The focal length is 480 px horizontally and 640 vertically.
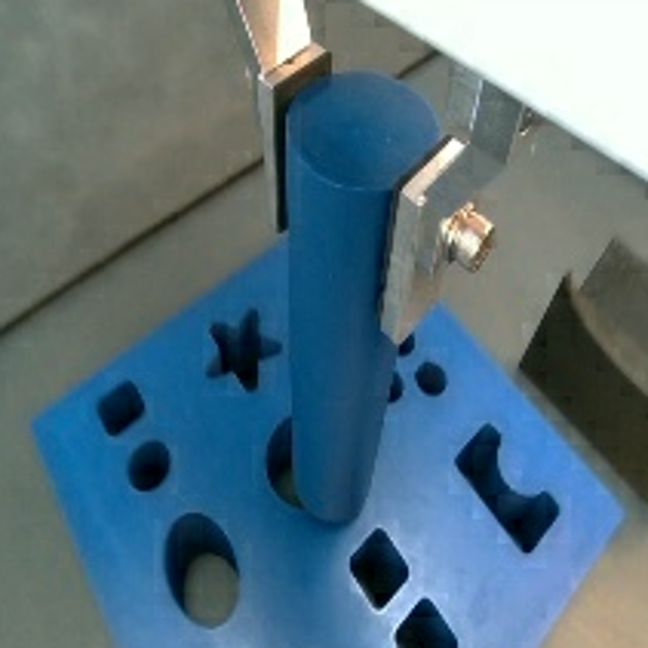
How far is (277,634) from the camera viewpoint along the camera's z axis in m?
0.211

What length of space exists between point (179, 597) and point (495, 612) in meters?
0.157

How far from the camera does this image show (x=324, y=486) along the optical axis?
20.4cm

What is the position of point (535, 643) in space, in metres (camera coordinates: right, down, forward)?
(0.097, 0.109, 0.215)

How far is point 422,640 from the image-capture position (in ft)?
0.807

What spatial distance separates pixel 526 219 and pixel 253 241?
0.236 metres

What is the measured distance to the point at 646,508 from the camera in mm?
302

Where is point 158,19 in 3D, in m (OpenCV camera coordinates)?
(-0.128, -0.176, 0.374)

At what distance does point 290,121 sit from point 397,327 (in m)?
0.050

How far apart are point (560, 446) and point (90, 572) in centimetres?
24.6

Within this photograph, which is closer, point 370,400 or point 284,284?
point 370,400

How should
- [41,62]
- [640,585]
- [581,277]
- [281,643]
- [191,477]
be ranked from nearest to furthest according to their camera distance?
1. [281,643]
2. [191,477]
3. [640,585]
4. [41,62]
5. [581,277]

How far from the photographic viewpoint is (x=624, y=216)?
0.430 metres

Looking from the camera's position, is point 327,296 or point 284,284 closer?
point 327,296

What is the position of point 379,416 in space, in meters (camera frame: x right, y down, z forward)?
(0.021, 0.026, 0.182)

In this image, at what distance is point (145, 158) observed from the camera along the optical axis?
379 mm

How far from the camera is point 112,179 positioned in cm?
36.7

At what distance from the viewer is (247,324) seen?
0.302 metres

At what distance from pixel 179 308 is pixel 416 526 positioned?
0.692 feet

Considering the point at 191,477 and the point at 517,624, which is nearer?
the point at 517,624

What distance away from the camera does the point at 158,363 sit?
27.6 cm

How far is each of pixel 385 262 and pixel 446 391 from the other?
161mm

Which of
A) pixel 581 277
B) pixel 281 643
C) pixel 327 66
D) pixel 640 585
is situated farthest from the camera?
pixel 581 277
